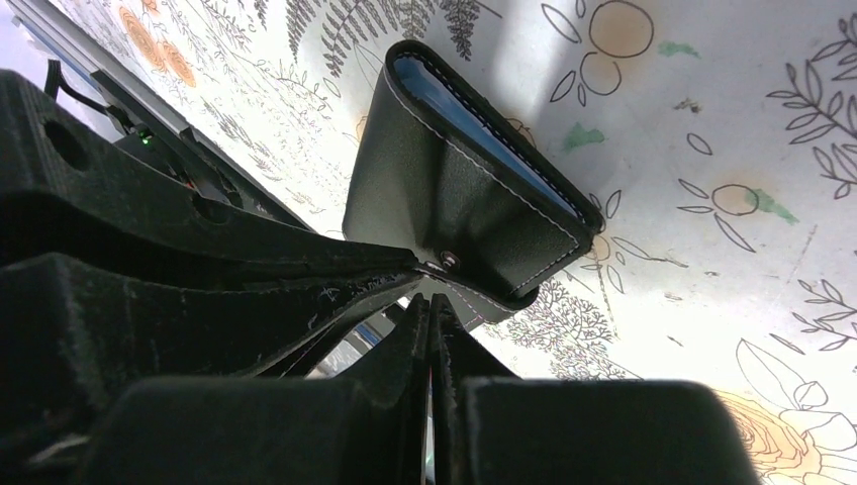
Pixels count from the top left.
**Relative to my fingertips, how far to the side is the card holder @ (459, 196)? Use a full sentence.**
Laterally, the card holder lies away from the gripper tips by 0.8 cm to the right.

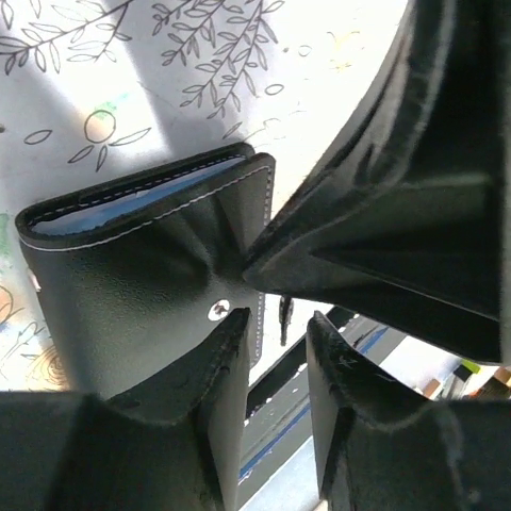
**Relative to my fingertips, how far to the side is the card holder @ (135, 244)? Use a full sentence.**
Laterally, the card holder lies away from the gripper tips by 3.5 cm to the left.

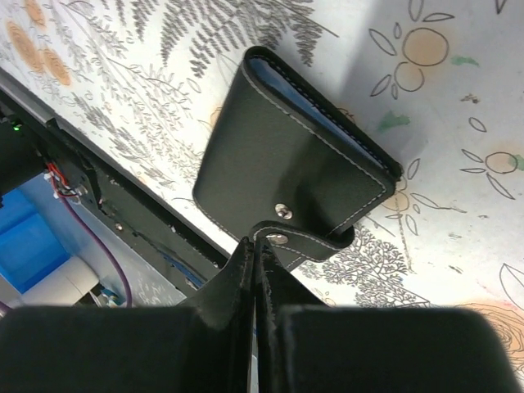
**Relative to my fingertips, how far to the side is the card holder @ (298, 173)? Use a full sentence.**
Laterally, the card holder lies away from the gripper tips by 1.8 cm to the right.

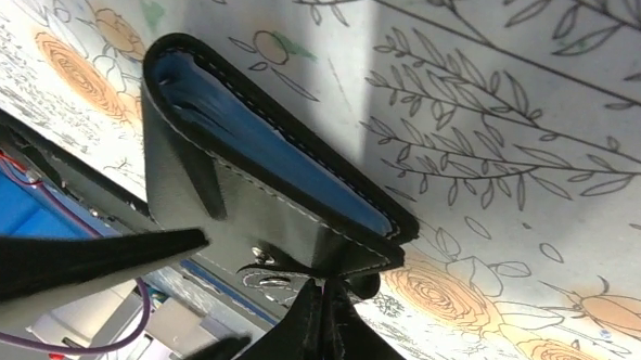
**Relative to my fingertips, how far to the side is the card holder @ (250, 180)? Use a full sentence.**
Laterally, the card holder lies away from the gripper tips by 1.7 cm to the left.

